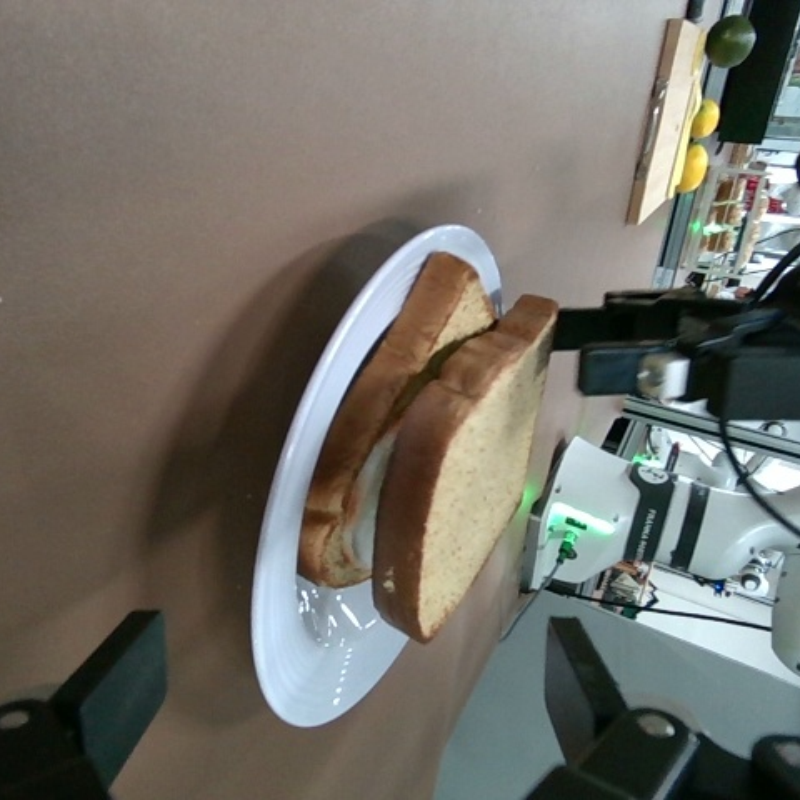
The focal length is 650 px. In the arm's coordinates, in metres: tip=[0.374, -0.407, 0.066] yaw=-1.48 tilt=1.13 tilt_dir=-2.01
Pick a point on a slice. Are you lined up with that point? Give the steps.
Slice: pixel (454, 482)
Spot straight below the gripper: (142, 551)
Error right in the picture ~ 0.084 m
Error up in the picture ~ -0.008 m (as if seen from straight overhead; perspective puts the point's pixel above the landing spot)
Picture right, in the arm's axes = (cos(yaw), sin(yaw)) = (cos(-1.48), sin(-1.48)) = (0.091, -0.996)
Picture up, in the arm's axes = (-sin(yaw), cos(yaw)) = (0.996, 0.091)
Move = error right * picture right + error up * picture up = 0.084 * (0.091, -0.996) + (-0.008) * (0.996, 0.091) = (0.000, -0.084) m
New position = tip + move = (0.374, -0.407) + (0.000, -0.084) = (0.374, -0.491) m
Length of the move = sqrt(0.000**2 + (-0.084)**2) = 0.084 m
Lined up (within 0.02 m)? 0.084 >= 0.02, so no
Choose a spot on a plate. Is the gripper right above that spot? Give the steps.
Plate: pixel (324, 645)
Spot straight below the gripper: (142, 551)
Error right in the picture ~ 0.052 m
Error up in the picture ~ -0.090 m
Picture right, in the arm's axes = (cos(yaw), sin(yaw)) = (cos(-1.48), sin(-1.48)) = (0.091, -0.996)
Picture up, in the arm's axes = (-sin(yaw), cos(yaw)) = (0.996, 0.091)
Move = error right * picture right + error up * picture up = 0.052 * (0.091, -0.996) + (-0.090) * (0.996, 0.091) = (-0.085, -0.060) m
New position = tip + move = (0.374, -0.407) + (-0.085, -0.060) = (0.289, -0.467) m
Length of the move = sqrt((-0.085)**2 + (-0.060)**2) = 0.104 m
Lined up (within 0.02 m)? 0.104 >= 0.02, so no
